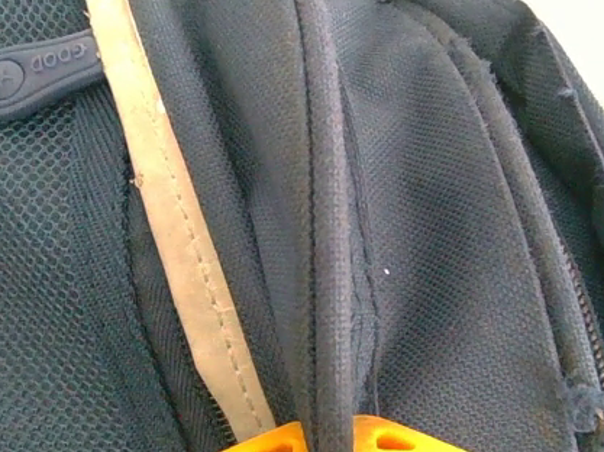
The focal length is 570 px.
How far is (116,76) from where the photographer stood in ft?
0.375

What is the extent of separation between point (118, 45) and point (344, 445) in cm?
8.8

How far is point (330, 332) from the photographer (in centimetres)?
7.4

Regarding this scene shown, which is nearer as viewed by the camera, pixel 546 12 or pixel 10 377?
pixel 10 377

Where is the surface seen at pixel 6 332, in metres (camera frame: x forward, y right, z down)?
(0.113, -0.058, 0.021)

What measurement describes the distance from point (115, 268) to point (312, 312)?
5.2cm

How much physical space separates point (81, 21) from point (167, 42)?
0.021m

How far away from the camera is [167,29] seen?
115 mm

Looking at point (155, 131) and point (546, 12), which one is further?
point (546, 12)

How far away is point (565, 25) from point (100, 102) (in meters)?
0.690

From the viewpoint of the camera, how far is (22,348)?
11.2 centimetres

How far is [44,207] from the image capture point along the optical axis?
114mm

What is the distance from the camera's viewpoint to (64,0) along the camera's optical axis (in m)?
0.122

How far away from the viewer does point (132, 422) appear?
10.9 cm

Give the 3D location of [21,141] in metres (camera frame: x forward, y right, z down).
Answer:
(0.117, -0.056, -0.017)

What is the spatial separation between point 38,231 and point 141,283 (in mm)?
23

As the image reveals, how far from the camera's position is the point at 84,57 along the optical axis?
0.381ft

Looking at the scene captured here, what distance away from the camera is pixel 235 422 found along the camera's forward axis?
10.5 cm

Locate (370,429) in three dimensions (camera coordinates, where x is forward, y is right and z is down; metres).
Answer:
(0.083, 0.010, 0.030)

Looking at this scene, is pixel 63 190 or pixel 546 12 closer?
pixel 63 190

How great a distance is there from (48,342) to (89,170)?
0.035 metres
